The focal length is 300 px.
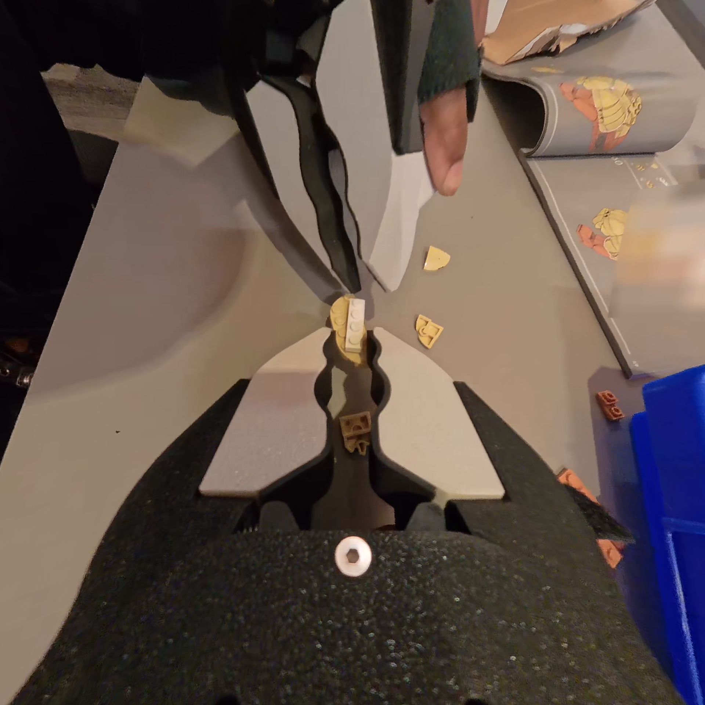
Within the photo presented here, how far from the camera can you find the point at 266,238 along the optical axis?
195 millimetres

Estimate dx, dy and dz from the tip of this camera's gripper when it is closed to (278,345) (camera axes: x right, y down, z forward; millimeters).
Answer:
(-42, 5, 25)

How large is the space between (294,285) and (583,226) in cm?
21.8

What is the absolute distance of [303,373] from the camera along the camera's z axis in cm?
9.7

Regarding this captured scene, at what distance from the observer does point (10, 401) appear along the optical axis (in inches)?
5.93

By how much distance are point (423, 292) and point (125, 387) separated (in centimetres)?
17.7

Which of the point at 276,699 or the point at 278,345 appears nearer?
the point at 276,699

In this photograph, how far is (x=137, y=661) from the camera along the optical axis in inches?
1.53

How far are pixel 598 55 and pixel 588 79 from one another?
16.4cm

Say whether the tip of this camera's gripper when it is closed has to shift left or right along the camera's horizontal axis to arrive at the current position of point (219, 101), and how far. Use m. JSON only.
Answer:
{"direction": "left", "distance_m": 0.107}

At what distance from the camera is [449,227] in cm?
21.3

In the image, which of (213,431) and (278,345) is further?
(278,345)

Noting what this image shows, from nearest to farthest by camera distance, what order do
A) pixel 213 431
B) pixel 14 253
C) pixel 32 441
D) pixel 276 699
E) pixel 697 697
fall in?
1. pixel 276 699
2. pixel 213 431
3. pixel 697 697
4. pixel 32 441
5. pixel 14 253

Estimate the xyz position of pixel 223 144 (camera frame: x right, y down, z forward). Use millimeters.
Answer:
(-97, -156, 222)

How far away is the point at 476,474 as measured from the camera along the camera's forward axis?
68 mm

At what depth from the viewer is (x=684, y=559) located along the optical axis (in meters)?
0.118

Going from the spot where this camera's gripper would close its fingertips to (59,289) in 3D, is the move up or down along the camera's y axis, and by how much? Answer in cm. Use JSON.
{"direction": "up", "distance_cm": 2.9}

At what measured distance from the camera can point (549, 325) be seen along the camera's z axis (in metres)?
0.191

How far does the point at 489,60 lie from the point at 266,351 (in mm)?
357

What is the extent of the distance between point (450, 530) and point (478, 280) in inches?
6.81

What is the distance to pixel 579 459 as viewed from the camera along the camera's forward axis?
16.1cm

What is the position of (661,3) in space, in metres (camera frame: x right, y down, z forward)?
(0.395, -0.447, 0.378)

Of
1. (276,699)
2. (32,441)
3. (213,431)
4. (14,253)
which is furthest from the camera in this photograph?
(14,253)

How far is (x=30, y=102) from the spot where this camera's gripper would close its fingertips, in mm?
235

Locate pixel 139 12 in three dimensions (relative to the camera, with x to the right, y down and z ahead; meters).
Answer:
(-0.138, -0.220, 0.191)

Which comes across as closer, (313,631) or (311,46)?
(313,631)

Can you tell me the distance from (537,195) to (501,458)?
0.810 ft
